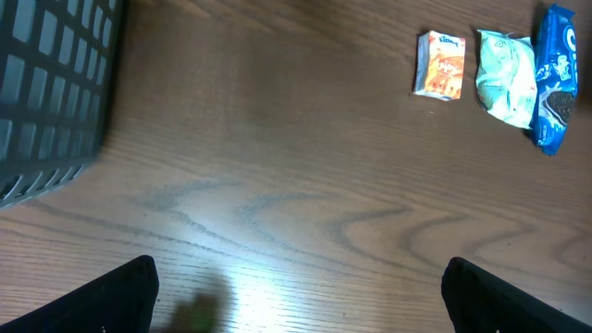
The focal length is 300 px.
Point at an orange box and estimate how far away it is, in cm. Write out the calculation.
Position in the image: (440, 47)
Edges: (437, 97), (442, 34)
Apparent span = √((442 − 437)² + (97 − 34)²) = 63 px
Actual span ≈ 7.4 cm
Distance = focal length × actual span / apparent span = 300 × 7.4 / 63 = 35.2 cm
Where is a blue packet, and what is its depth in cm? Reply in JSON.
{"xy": [556, 59], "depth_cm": 37.7}
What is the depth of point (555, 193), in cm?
41.6
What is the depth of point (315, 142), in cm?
36.3
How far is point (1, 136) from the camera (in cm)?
17.4
